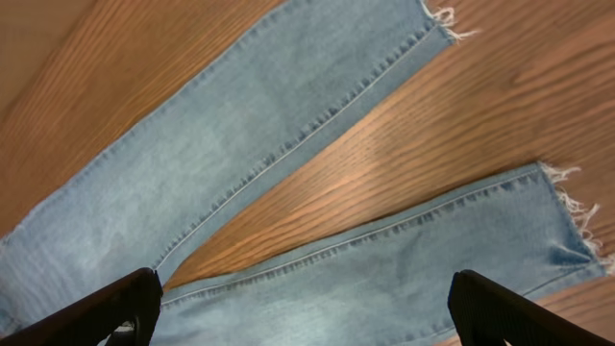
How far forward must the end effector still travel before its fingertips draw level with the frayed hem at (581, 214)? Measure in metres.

approx. 0.183 m

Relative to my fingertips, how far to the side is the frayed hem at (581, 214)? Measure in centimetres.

26.5 cm to the right

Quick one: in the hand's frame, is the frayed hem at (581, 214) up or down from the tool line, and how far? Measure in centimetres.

9.0 cm down

